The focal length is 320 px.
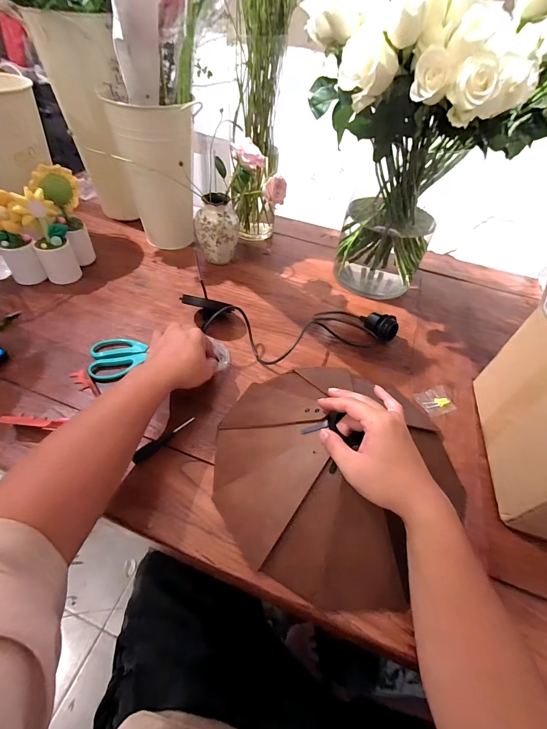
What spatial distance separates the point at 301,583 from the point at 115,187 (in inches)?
37.23

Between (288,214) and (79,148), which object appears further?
(288,214)

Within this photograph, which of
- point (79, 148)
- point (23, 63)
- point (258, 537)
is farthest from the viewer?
point (23, 63)

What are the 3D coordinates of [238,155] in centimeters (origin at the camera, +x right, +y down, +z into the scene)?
(-6.5, -38.4, 58.9)

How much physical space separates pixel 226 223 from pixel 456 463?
0.63 m

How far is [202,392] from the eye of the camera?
1.743 ft

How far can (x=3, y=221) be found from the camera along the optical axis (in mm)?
586

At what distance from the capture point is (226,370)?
0.55 meters

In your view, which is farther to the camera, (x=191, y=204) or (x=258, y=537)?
(x=191, y=204)

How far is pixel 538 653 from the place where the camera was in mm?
339

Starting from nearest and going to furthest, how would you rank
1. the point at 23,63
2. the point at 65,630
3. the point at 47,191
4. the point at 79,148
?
1. the point at 47,191
2. the point at 79,148
3. the point at 65,630
4. the point at 23,63

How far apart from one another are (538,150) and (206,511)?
4.700ft

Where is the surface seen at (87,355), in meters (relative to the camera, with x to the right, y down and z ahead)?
(-0.321, -0.016, 0.552)

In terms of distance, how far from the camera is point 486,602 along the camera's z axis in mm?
282

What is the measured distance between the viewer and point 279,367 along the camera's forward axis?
1.865ft

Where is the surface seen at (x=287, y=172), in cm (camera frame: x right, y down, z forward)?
(5.3, -73.6, 123.0)

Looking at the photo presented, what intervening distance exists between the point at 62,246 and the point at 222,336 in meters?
0.37

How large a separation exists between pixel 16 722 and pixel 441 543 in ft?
1.06

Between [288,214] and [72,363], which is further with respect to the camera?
[288,214]

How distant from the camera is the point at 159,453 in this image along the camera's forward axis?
1.469ft

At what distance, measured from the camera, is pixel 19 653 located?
8.13 inches

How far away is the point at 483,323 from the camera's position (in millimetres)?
682

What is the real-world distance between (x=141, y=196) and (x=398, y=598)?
0.88 m
